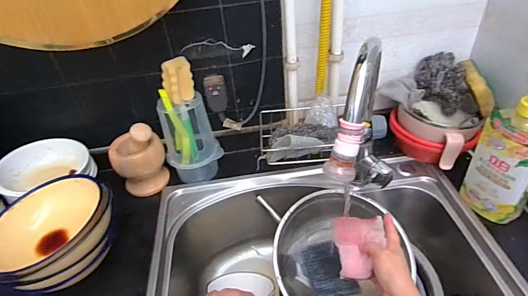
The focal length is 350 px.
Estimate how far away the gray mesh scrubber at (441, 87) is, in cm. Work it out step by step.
Edges: (430, 55), (453, 114)
Real size ≈ 13.3 cm
Size in the image = √((453 − 430)² + (114 − 55)²) = 63 px
Distance = focal length × real size ÷ size in the image = 350 × 13.3 ÷ 63 = 73.9 cm
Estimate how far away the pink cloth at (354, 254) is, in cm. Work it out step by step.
Edges: (358, 217), (358, 280)
Real size ≈ 10.1 cm
Size in the image = 280 − 217 = 63 px
Distance = focal length × real size ÷ size in the image = 350 × 10.1 ÷ 63 = 56.1 cm
